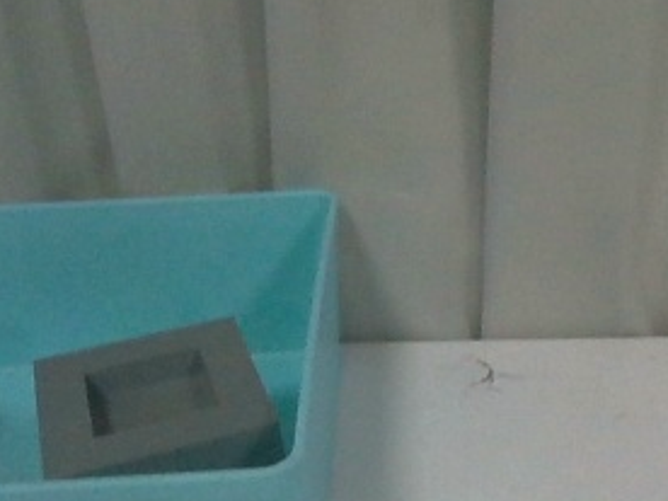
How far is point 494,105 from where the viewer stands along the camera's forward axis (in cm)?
49.4

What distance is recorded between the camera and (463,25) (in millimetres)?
486

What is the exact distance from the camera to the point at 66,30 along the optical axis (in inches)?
20.44

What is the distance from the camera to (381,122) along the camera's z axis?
51.4 centimetres

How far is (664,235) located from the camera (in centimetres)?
53.2

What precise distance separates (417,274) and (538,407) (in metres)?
0.11

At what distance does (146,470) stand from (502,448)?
19.1 centimetres

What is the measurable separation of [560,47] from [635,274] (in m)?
0.15

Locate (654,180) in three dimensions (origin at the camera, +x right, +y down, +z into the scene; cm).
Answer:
(17.4, -3.9, 51.3)

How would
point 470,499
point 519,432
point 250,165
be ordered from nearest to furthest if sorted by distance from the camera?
point 470,499 → point 519,432 → point 250,165

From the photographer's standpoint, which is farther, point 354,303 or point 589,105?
point 354,303

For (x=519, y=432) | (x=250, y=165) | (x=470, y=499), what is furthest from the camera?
(x=250, y=165)

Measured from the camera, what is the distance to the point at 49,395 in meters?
0.42

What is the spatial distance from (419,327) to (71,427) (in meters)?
0.24

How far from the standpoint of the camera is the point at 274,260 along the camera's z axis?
550 millimetres

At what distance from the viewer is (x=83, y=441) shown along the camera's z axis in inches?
15.32

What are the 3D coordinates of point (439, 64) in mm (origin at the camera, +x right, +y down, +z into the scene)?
(54, -93, 496)

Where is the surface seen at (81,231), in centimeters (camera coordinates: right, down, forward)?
(-13.4, -0.9, 55.0)

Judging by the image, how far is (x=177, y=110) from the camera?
52.2 centimetres

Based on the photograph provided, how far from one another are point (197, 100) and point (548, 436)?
250mm

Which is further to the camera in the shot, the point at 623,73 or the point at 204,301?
the point at 204,301

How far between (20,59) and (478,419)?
294 mm

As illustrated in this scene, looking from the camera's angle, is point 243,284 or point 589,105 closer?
point 589,105
